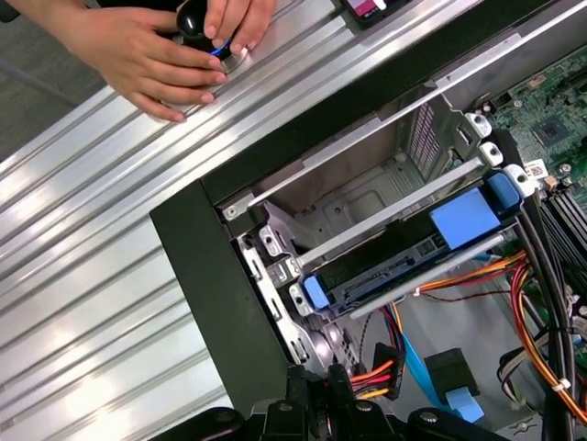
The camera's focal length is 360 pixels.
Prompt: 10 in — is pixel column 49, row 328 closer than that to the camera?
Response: no

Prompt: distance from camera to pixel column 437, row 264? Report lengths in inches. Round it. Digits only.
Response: 7

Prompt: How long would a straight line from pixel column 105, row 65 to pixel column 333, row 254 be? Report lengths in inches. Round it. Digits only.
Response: 14

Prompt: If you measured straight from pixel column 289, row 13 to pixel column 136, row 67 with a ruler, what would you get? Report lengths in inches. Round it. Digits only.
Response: 7

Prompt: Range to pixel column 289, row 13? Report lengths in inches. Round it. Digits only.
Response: 15

